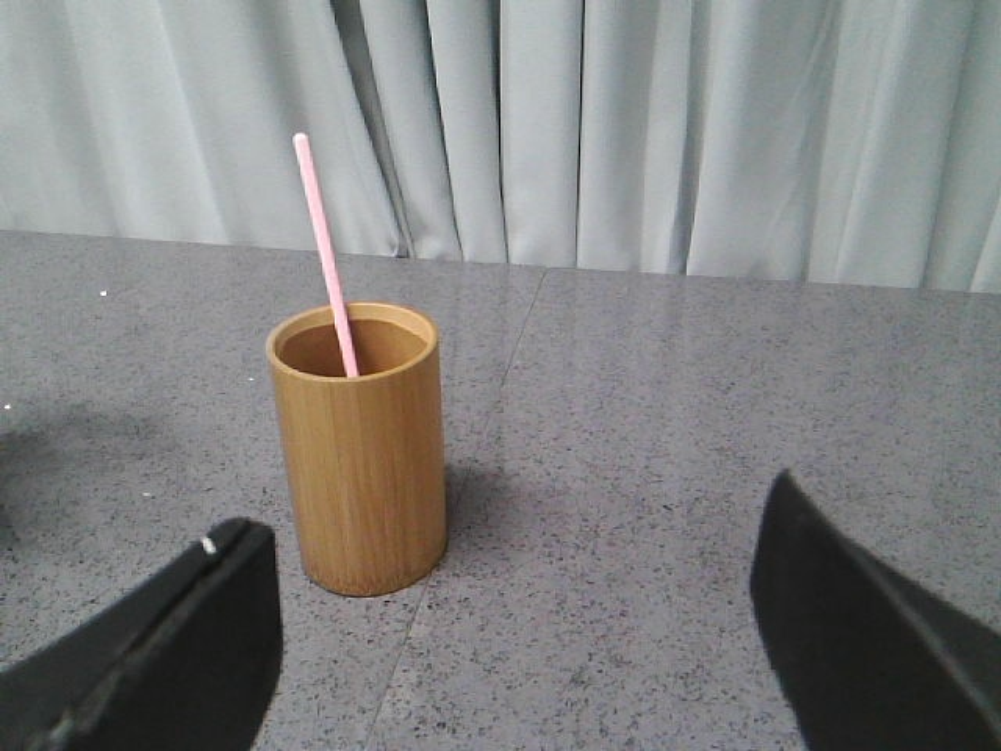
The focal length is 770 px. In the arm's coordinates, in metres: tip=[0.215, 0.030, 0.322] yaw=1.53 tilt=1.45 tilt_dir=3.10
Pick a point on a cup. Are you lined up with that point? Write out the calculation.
Cup: at (363, 441)
Where the gripper would land if lowered vertically: below the picture
Offset right in the picture ≈ -0.068 m
Offset up in the picture ≈ 0.205 m
Picture right, in the arm's axes = (cos(yaw), sin(yaw)) = (cos(1.53), sin(1.53)) = (0.041, 0.999)
Picture up, in the arm's axes = (-sin(yaw), cos(yaw)) = (-0.999, 0.041)
Move = offset right · picture right + offset up · picture up = -0.068 · (0.041, 0.999) + 0.205 · (-0.999, 0.041) = (-0.208, -0.060) m
Goal = tip + move = (0.215, 0.030) + (-0.208, -0.060) = (0.007, -0.030) m
Distance to move = √((-0.208)² + (-0.060)²) = 0.216 m
Lined up (within 0.02 m)? 0.216 ≥ 0.02, so no
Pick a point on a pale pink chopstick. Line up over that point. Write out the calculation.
Pale pink chopstick: at (315, 199)
Where the gripper would land if lowered vertically: below the picture
Offset right in the picture ≈ -0.094 m
Offset up in the picture ≈ 0.289 m
Picture right, in the arm's axes = (cos(yaw), sin(yaw)) = (cos(1.53), sin(1.53)) = (0.041, 0.999)
Picture up, in the arm's axes = (-sin(yaw), cos(yaw)) = (-0.999, 0.041)
Move = offset right · picture right + offset up · picture up = -0.094 · (0.041, 0.999) + 0.289 · (-0.999, 0.041) = (-0.293, -0.082) m
Goal = tip + move = (0.215, 0.030) + (-0.293, -0.082) = (-0.078, -0.052) m
Distance to move = √((-0.293)² + (-0.082)²) = 0.304 m
Lined up already (within 0.02 m)? 0.304 ≥ 0.02, so no
